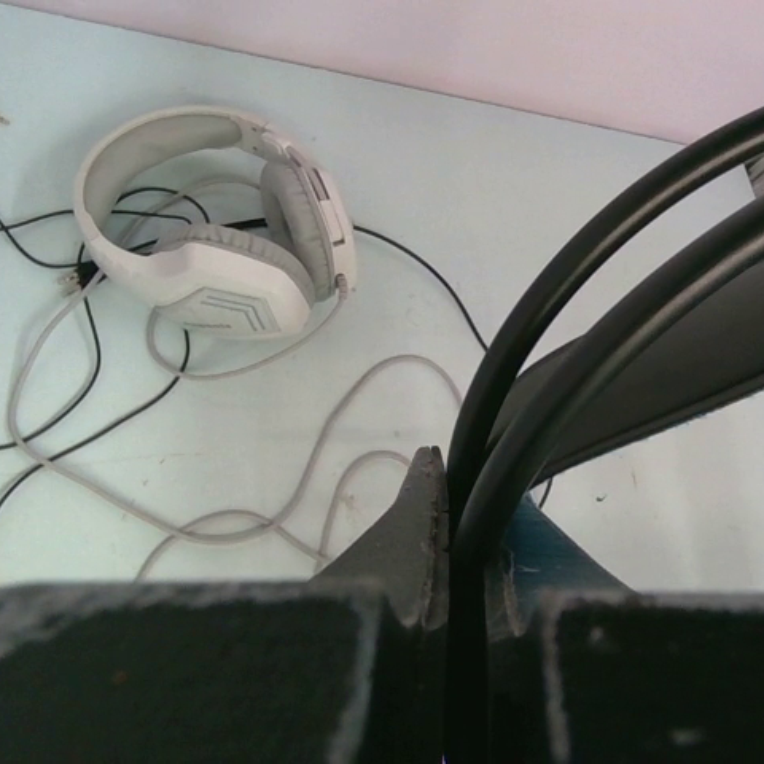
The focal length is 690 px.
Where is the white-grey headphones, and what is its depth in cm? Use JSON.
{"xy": [229, 282], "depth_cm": 46.0}
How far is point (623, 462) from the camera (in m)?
0.667
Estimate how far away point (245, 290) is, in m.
0.465
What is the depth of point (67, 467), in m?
0.460
